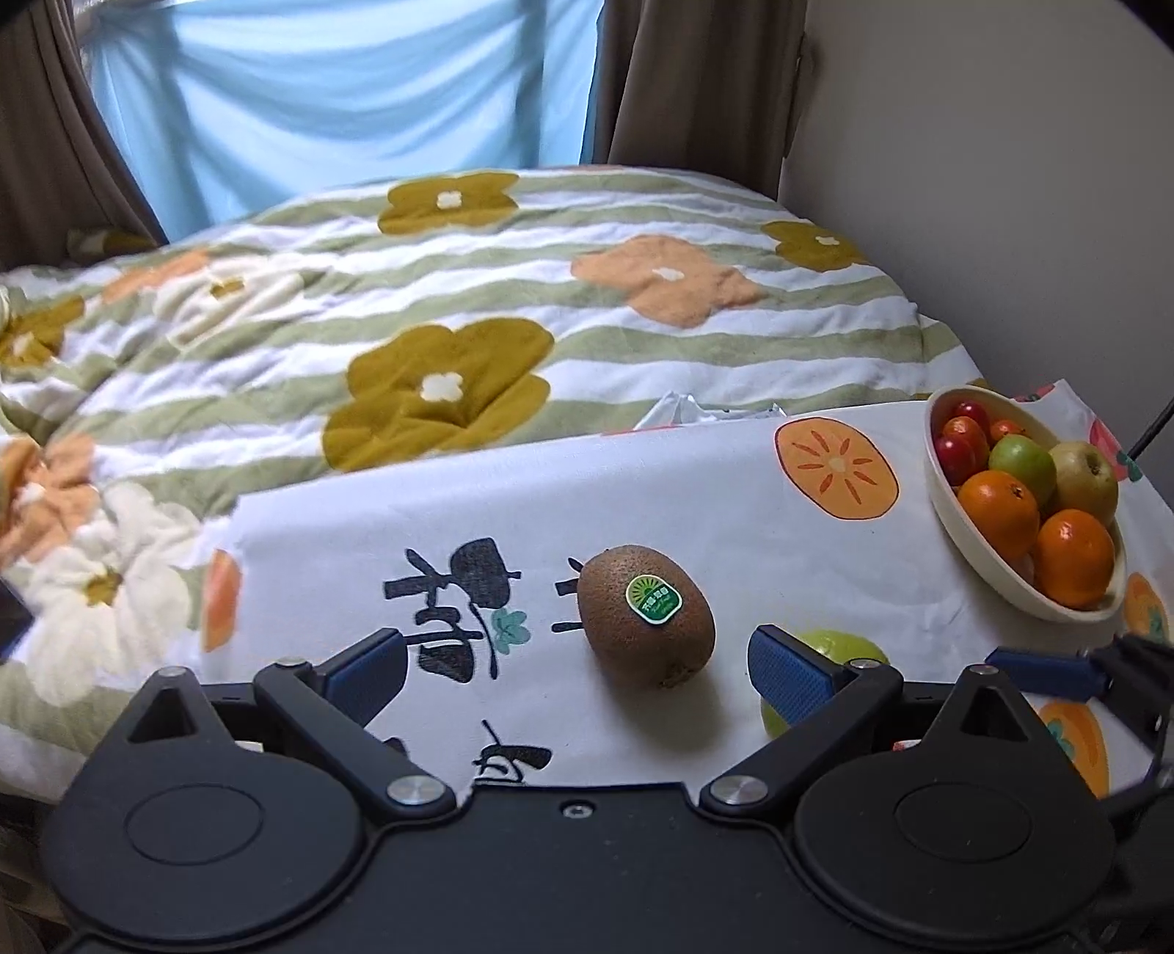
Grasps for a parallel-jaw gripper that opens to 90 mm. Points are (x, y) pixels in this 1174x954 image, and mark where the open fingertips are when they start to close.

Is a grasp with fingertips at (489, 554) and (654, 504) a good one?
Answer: No

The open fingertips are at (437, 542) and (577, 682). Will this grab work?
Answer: No

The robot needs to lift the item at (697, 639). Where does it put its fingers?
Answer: [[597, 547], [681, 721]]

